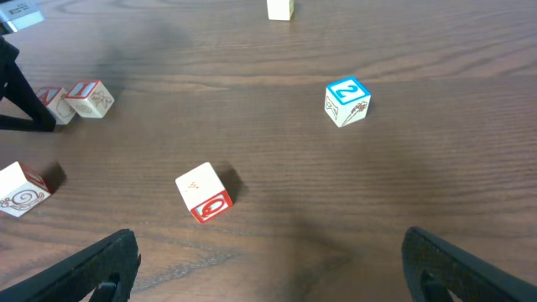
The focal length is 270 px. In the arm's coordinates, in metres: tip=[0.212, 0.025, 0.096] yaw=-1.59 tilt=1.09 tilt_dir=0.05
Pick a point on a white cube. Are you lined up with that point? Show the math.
White cube: pixel (347, 99)
Spot straight below the gripper: (287, 300)
Offset right in the picture ≈ 0.061 m
Offset up in the picture ≈ 0.149 m
Picture right, in the arm's axes = (cos(yaw), sin(yaw)) = (cos(-1.59), sin(-1.59)) = (-0.019, -1.000)
Picture up, in the arm's axes = (-sin(yaw), cos(yaw)) = (1.000, -0.019)
Move = offset right · picture right + offset up · picture up = 0.061 · (-0.019, -1.000) + 0.149 · (1.000, -0.019) = (0.148, -0.064) m
New position = tip + move = (0.212, 0.025) + (0.148, -0.064) = (0.360, -0.039) m
Distance to move = √(0.148² + (-0.064)²) = 0.161 m
Lined up (within 0.02 m)? 0.161 ≥ 0.02, so no
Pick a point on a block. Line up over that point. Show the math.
Block: pixel (202, 190)
Spot straight below the gripper: (287, 300)
Offset right in the picture ≈ -0.058 m
Offset up in the picture ≈ 0.071 m
Picture right, in the arm's axes = (cos(yaw), sin(yaw)) = (cos(-1.59), sin(-1.59)) = (-0.019, -1.000)
Picture up, in the arm's axes = (-sin(yaw), cos(yaw)) = (1.000, -0.019)
Move = offset right · picture right + offset up · picture up = -0.058 · (-0.019, -1.000) + 0.071 · (1.000, -0.019) = (0.072, 0.057) m
New position = tip + move = (0.212, 0.025) + (0.072, 0.057) = (0.284, 0.082) m
Distance to move = √(0.072² + 0.057²) = 0.092 m
Lined up before the move (within 0.02 m)? 0.092 ≥ 0.02, so no
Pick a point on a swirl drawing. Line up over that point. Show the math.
Swirl drawing: pixel (27, 198)
Spot straight below the gripper: (287, 300)
Offset right in the picture ≈ -0.221 m
Offset up in the picture ≈ 0.078 m
Picture right, in the arm's axes = (cos(yaw), sin(yaw)) = (cos(-1.59), sin(-1.59)) = (-0.019, -1.000)
Picture up, in the arm's axes = (-sin(yaw), cos(yaw)) = (1.000, -0.019)
Move = offset right · picture right + offset up · picture up = -0.221 · (-0.019, -1.000) + 0.078 · (1.000, -0.019) = (0.082, 0.220) m
New position = tip + move = (0.212, 0.025) + (0.082, 0.220) = (0.294, 0.245) m
Distance to move = √(0.082² + 0.220²) = 0.235 m
Lined up before the move (within 0.02 m)? 0.235 ≥ 0.02, so no
